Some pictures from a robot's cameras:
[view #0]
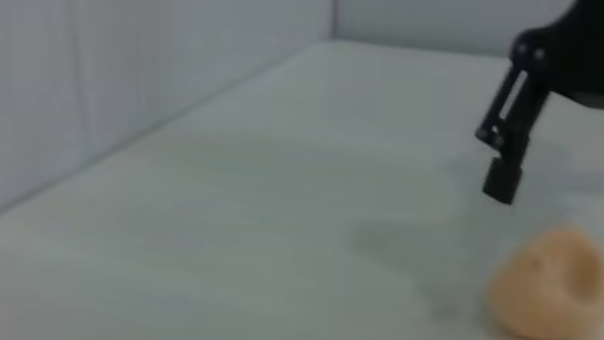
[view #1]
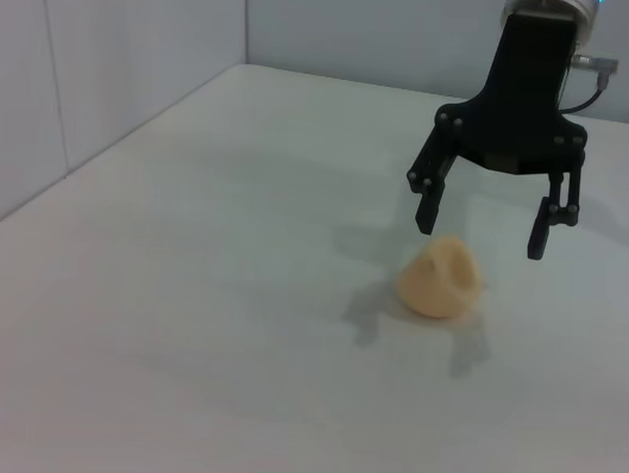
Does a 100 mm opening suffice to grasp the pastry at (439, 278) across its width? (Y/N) Y.
